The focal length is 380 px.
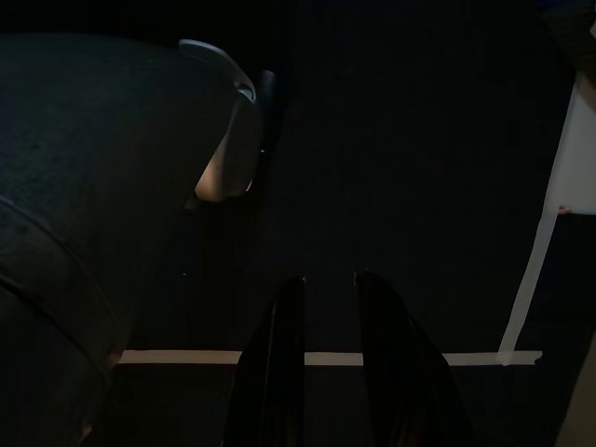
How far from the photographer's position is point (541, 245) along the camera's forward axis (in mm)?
677

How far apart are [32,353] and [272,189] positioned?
0.521 m

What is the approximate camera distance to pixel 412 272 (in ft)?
2.177

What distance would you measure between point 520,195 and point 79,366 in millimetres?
691

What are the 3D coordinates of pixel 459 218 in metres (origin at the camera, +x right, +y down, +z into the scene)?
(0.277, 0.003, 0.636)

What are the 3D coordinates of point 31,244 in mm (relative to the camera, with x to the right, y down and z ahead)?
(-63, 7, 87)

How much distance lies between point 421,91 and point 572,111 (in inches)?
10.23

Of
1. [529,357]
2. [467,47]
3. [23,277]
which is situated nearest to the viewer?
[23,277]

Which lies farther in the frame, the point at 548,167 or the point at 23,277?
the point at 548,167

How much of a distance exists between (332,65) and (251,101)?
33.0cm

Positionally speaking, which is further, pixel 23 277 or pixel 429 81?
pixel 429 81

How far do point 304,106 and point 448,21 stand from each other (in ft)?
0.774

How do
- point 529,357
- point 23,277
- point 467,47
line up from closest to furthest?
point 23,277, point 467,47, point 529,357

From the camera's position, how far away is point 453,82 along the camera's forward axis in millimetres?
559

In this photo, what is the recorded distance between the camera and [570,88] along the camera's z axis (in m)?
0.569

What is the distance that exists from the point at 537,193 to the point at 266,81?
1.599ft

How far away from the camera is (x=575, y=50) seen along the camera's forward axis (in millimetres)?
543

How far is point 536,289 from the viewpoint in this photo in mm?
706

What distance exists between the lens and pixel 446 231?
25.29 inches

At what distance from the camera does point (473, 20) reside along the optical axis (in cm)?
53.0

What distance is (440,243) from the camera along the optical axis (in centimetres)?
64.9

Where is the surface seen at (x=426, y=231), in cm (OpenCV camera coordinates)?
(22.0, 2.6, 64.1)

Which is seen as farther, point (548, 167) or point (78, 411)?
point (548, 167)
